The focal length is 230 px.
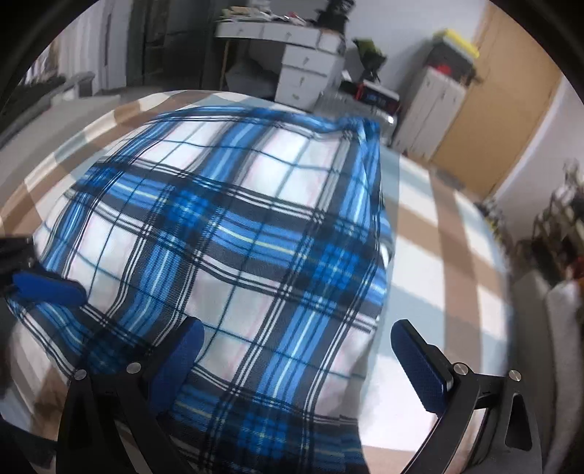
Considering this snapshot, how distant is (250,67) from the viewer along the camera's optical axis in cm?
135.6

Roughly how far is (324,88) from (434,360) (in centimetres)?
159.6

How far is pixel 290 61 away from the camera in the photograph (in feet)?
3.70

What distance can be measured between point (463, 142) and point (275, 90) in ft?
5.22

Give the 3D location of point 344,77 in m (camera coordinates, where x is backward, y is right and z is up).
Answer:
(-1.195, 0.313, 1.178)

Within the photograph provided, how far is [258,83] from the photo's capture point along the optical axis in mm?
1402

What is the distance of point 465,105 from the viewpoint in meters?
1.14

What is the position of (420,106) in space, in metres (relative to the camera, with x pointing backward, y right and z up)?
(-0.974, 0.706, 0.829)

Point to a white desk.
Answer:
(292,43)

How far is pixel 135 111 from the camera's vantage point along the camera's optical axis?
0.873 feet

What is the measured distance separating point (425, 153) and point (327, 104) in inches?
26.52

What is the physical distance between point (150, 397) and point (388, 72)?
6.566 feet

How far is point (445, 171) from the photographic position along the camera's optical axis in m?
1.62

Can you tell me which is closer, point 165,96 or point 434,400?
point 434,400

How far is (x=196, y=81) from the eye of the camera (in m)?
1.36

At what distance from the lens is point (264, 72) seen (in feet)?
4.46

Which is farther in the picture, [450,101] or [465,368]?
[450,101]

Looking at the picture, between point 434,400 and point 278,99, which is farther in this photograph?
point 278,99
